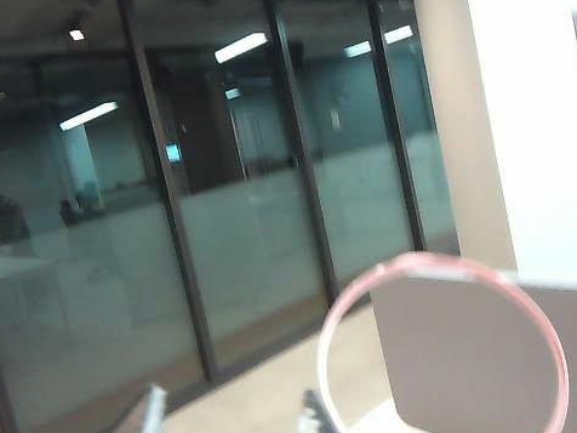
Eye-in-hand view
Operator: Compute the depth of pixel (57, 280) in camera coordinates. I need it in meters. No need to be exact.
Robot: 2.86 meters
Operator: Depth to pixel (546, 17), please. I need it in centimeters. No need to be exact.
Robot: 199 centimeters
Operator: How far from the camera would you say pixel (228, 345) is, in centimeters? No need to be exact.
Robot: 347 centimeters
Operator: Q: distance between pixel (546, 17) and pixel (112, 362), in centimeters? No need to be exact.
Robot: 262 centimeters
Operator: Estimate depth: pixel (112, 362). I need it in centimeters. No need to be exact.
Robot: 301 centimeters
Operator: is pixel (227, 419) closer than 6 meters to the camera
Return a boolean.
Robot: true
